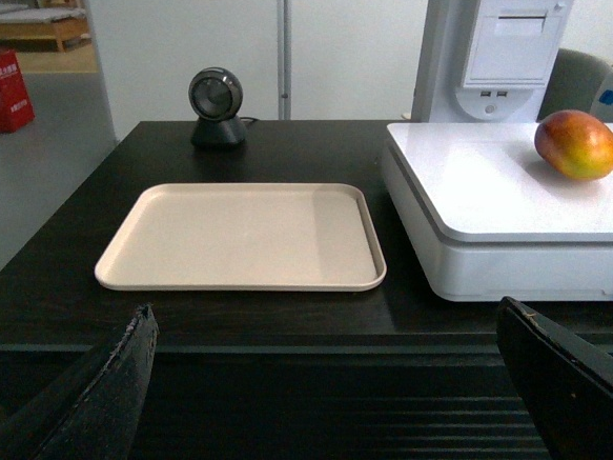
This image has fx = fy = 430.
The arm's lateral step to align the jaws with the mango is 27.5 centimeters to the right.
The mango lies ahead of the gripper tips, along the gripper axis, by 31.3 centimeters.
